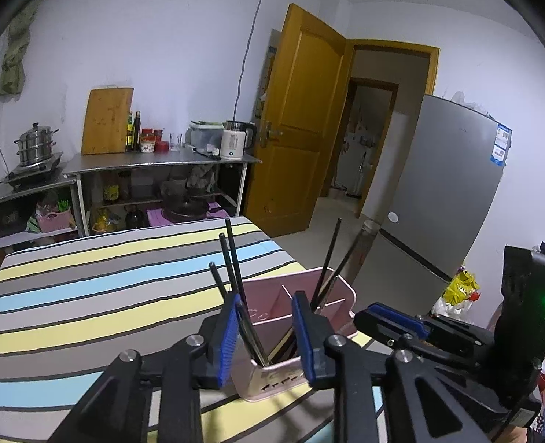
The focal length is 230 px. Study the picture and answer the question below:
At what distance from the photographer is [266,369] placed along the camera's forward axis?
0.18m

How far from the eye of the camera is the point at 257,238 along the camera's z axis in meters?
0.60

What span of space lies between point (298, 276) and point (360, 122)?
12.859ft

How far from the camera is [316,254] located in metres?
1.94

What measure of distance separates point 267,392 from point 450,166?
42.80 inches

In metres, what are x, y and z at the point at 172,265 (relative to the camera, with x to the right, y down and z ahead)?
(-0.209, 0.090, 0.432)

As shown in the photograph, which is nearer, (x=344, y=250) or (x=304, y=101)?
(x=304, y=101)

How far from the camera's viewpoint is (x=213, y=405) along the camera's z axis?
0.676 feet

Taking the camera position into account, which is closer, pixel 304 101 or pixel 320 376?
pixel 320 376

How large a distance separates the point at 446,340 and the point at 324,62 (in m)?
1.90

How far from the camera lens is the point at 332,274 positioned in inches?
8.85

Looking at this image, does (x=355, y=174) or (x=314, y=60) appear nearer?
(x=314, y=60)

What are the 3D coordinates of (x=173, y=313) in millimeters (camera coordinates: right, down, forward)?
(-165, 150, 324)

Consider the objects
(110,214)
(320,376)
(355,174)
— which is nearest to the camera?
(320,376)

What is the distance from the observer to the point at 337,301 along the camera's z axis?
28.1 centimetres

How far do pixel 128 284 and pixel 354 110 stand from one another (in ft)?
12.51

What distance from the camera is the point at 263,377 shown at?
191 millimetres

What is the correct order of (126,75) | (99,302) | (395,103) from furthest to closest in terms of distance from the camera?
(395,103) > (126,75) > (99,302)

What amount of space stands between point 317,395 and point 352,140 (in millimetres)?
3891

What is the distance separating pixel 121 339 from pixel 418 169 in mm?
1214

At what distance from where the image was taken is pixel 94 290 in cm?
30.5

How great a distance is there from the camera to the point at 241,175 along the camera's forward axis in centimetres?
141.7

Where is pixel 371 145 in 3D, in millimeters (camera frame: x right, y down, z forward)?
(1766, -1389, 3618)
